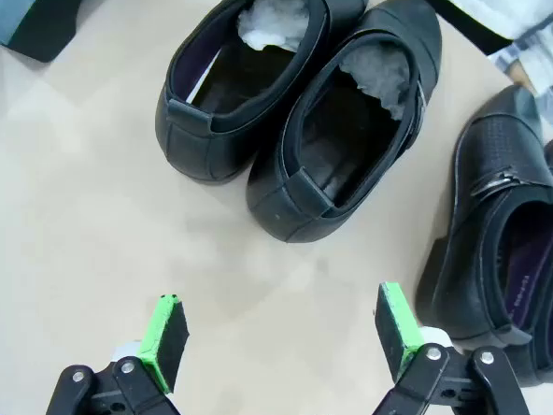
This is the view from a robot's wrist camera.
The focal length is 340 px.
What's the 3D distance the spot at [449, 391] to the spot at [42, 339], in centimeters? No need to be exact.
31
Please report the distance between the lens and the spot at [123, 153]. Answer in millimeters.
264
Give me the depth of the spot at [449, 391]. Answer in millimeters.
82
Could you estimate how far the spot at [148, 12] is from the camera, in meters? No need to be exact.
0.25
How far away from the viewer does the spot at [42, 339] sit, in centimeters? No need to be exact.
23
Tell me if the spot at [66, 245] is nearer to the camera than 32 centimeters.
Yes
